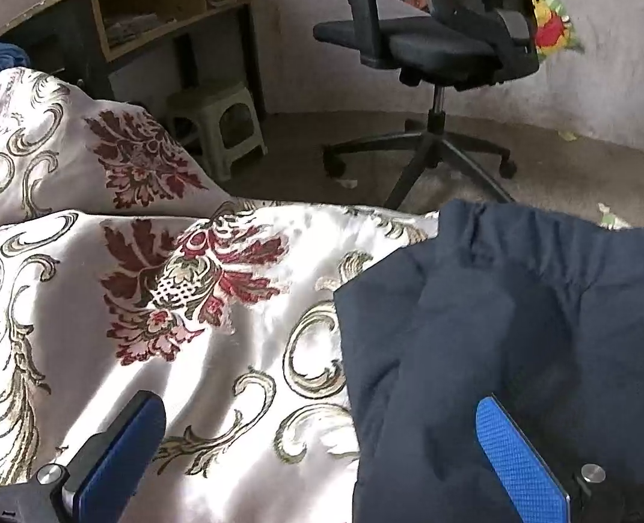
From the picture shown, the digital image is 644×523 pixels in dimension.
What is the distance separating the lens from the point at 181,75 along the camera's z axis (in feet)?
4.46

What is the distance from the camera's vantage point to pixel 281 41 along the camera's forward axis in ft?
4.51

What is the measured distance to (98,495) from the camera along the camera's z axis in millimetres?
59

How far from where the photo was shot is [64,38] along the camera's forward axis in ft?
1.25

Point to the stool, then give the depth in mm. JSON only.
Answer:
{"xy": [220, 124], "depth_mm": 1195}

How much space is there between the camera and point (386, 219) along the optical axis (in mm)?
308

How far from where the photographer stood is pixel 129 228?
0.27 meters

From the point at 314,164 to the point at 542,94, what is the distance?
117.2cm

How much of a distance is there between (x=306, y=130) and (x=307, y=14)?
51.4cm

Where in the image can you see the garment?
[599,352]

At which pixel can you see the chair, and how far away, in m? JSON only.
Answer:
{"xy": [448, 21], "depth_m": 0.566}

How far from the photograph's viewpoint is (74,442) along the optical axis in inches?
5.24

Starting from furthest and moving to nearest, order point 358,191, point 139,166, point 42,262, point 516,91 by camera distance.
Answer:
1. point 516,91
2. point 358,191
3. point 139,166
4. point 42,262

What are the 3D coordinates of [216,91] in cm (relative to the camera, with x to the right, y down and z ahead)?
(-35.9, -58.9, 114.3)

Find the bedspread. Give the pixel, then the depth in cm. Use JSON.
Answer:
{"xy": [136, 328], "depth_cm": 22.4}

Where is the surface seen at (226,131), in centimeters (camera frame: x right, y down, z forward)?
(-33.8, -46.7, 123.2)

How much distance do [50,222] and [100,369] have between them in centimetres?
13.0

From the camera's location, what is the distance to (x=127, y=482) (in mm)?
73

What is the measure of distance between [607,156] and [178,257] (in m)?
1.89

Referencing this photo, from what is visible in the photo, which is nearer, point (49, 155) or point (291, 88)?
point (49, 155)

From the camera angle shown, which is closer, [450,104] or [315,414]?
[315,414]
